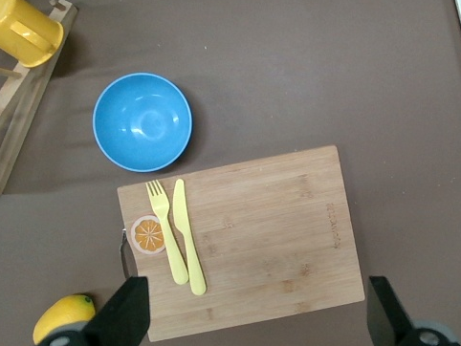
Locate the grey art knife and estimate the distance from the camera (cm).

grey art knife not found

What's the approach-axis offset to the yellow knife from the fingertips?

37.1 cm

